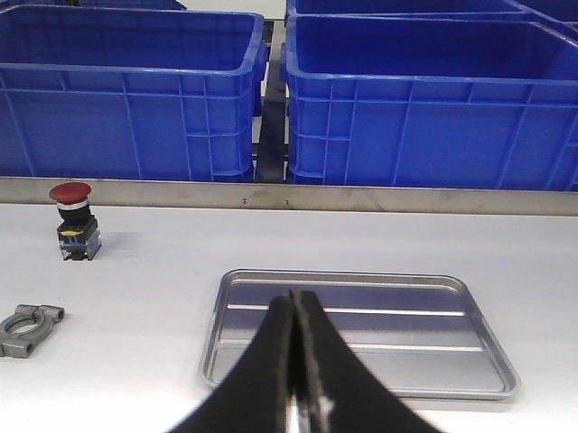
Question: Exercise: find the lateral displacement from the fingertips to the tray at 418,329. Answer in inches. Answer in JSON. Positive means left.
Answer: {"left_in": -4.3}

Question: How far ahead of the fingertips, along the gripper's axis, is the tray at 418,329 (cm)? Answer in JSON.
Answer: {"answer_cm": 22.7}

